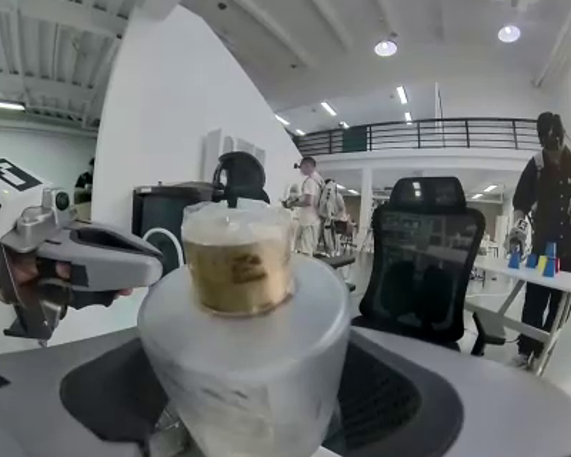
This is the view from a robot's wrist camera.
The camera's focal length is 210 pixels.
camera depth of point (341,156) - 20.1ft
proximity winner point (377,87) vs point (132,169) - point (132,169)
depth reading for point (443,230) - 2.9ft
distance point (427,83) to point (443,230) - 22.2ft
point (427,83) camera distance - 16.4ft
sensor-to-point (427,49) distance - 14.8ft
